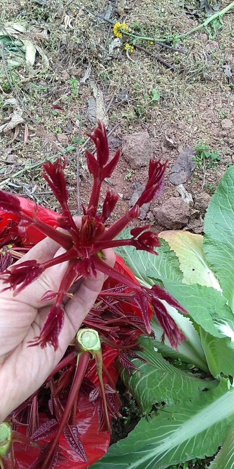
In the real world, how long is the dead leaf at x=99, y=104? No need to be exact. 8 cm
